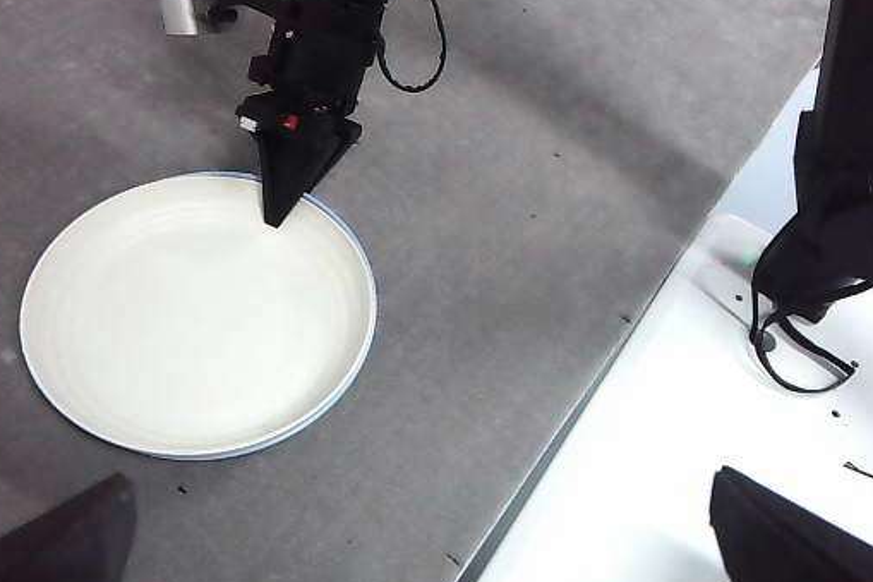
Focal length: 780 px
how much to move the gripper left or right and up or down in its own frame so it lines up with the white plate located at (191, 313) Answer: Move 0.152 m to the left and 0.110 m down.
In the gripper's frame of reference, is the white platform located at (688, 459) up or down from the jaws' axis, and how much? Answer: Move the gripper 0.202 m down.
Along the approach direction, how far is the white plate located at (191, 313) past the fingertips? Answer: The white plate located at (191, 313): 0.363 m.
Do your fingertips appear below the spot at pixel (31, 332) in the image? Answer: Yes.
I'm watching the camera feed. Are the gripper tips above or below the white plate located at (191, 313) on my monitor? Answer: The gripper tips appear below the white plate located at (191, 313) in the image.
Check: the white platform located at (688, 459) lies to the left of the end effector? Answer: No.
